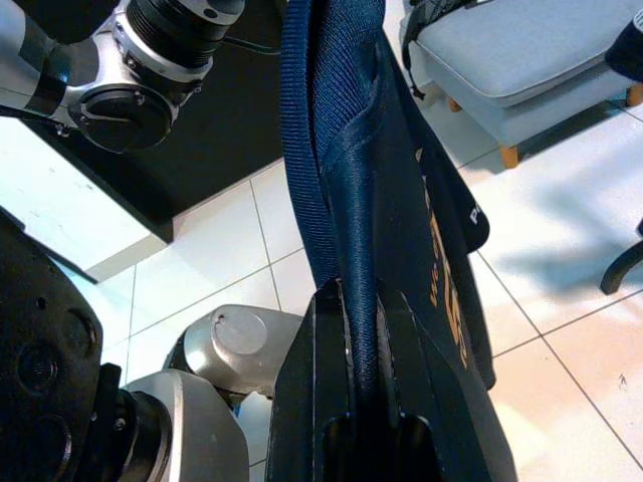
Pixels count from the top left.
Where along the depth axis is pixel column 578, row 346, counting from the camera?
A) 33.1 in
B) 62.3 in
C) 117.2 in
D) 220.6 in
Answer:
A
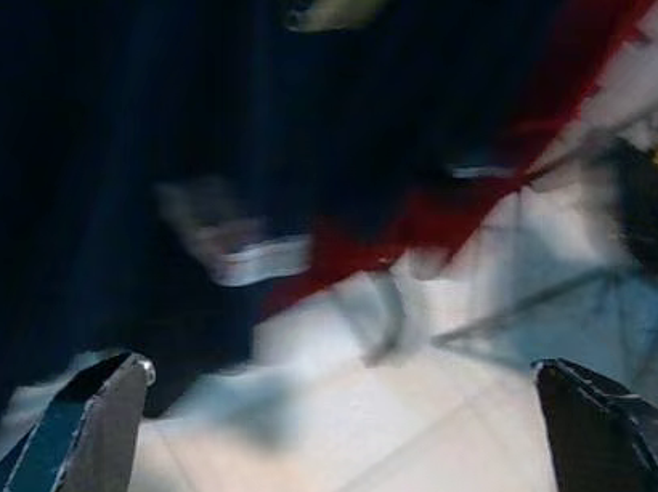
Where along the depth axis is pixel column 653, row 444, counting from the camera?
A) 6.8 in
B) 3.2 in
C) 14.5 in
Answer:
B
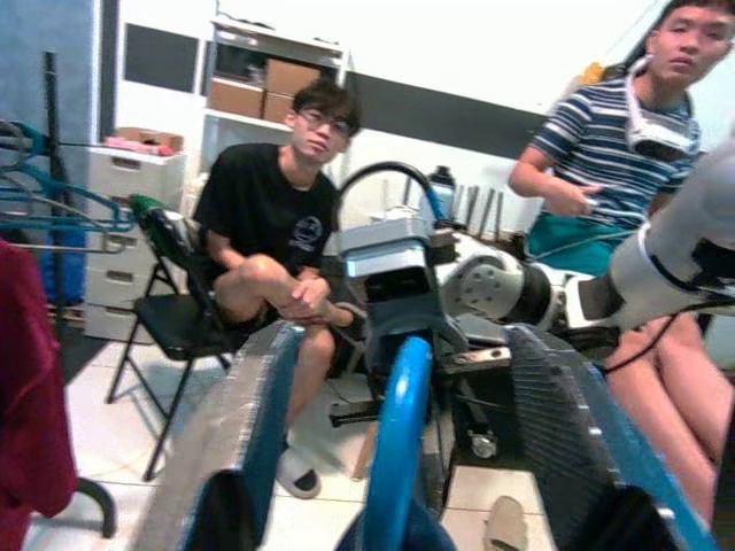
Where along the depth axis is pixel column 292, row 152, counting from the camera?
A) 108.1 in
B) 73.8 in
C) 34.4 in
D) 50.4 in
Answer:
D
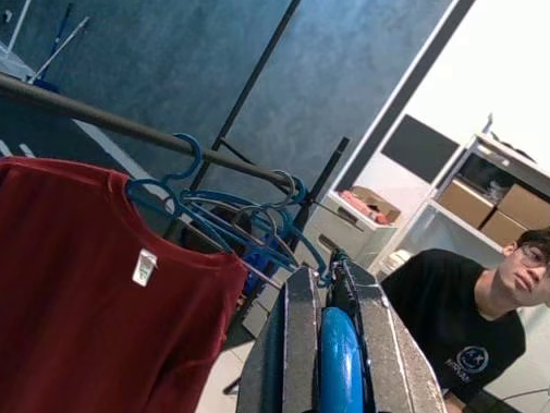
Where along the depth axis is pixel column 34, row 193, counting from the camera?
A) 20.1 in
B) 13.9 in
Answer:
A
